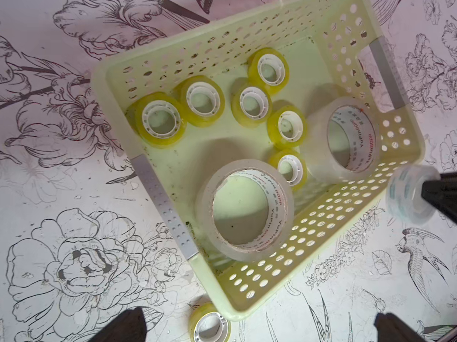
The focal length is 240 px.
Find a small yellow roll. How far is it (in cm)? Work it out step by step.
Pixel: (265, 57)
Endpoints: (249, 57), (287, 81)
Size in the image = sqrt((287 - 249)^2 + (81 - 57)^2) = 45 px
Physical size: about 5.2 cm
Depth = focal length * physical size / size in the image = 240 * 5.2 / 45 = 27.7 cm
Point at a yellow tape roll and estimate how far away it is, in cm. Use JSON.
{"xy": [209, 328], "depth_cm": 26.4}
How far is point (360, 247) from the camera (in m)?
0.355
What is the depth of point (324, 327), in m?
0.322
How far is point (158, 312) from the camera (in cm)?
24.6
